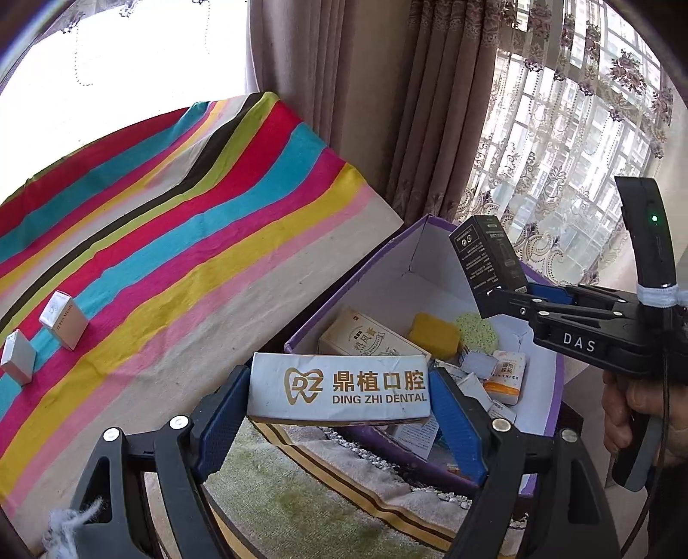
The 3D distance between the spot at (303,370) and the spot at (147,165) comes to 23.8 in.
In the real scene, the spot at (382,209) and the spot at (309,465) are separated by 12.9 in, point to point.
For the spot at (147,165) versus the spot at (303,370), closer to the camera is the spot at (303,370).
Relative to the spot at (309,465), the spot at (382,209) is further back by 9.1 in.
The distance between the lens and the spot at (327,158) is 14.5 in.
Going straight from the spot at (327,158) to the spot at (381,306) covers 9.4 in.
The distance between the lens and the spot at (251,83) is 14.6 in.
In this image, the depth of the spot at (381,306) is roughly 14.9 in.
